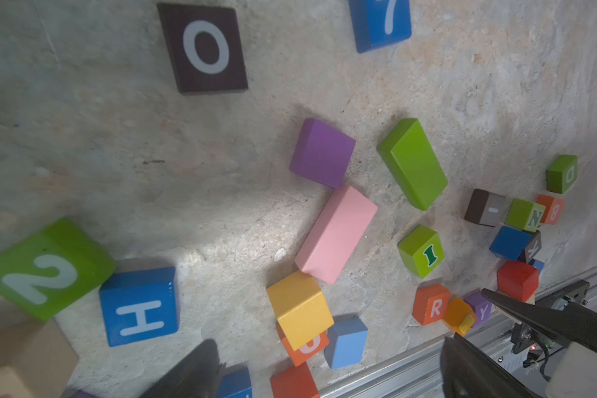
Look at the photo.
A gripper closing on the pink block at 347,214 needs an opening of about 0.031 metres.
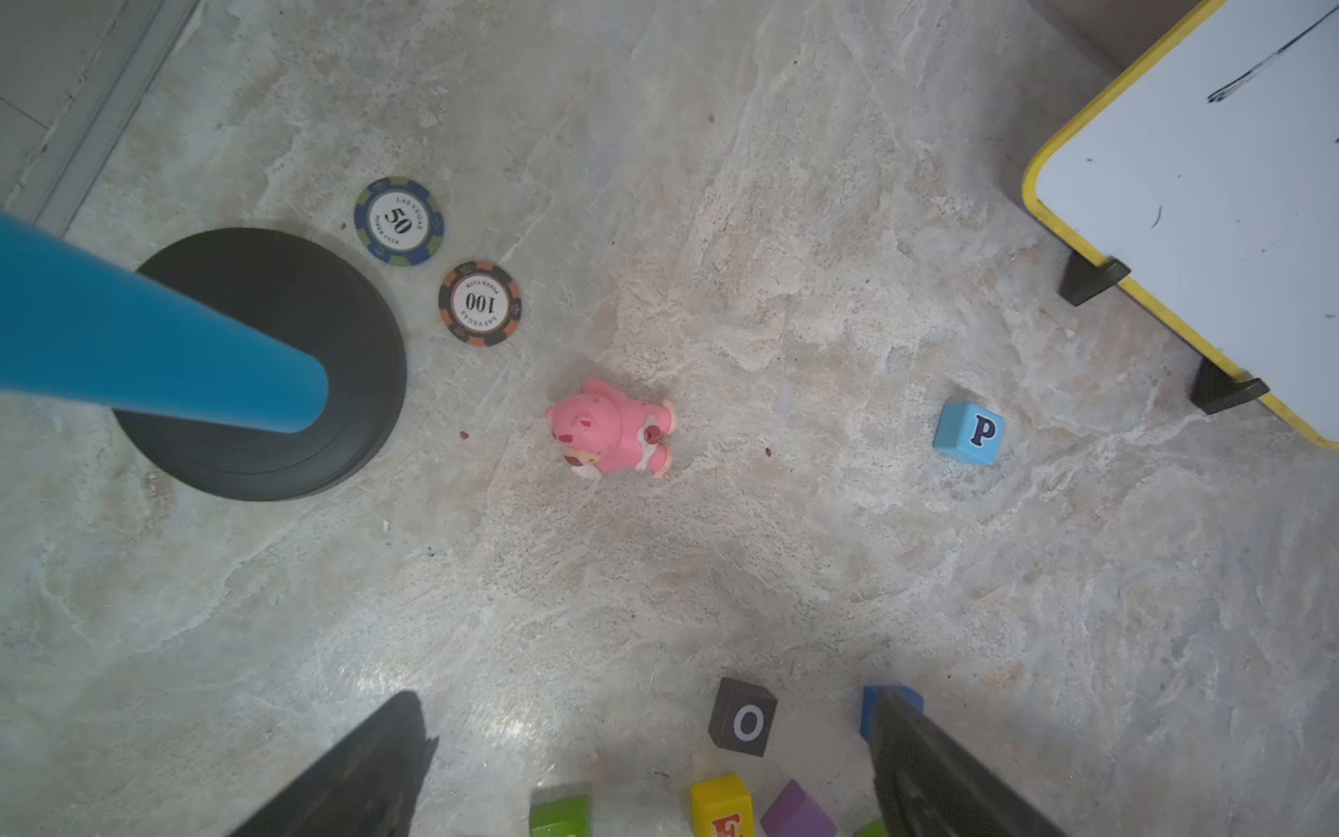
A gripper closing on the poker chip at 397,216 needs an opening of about 0.039 metres.
